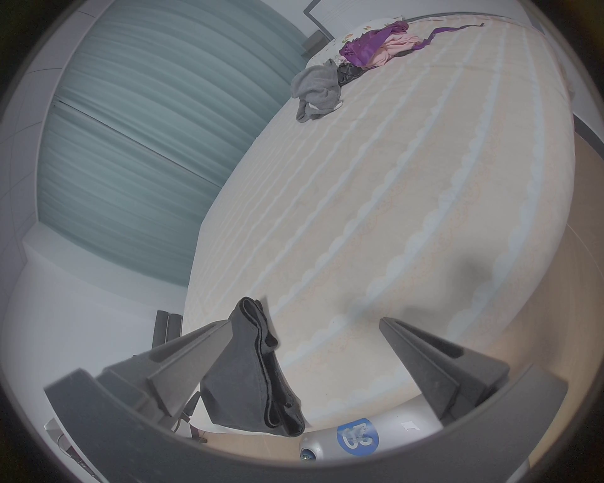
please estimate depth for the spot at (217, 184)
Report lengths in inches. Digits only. 58.3
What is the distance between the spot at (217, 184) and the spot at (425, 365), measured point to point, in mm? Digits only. 1808
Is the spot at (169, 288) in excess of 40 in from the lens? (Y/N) Y.
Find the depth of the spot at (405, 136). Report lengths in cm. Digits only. 18.4
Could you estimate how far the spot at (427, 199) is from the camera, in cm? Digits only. 14.1
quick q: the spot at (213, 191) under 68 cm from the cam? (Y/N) N.
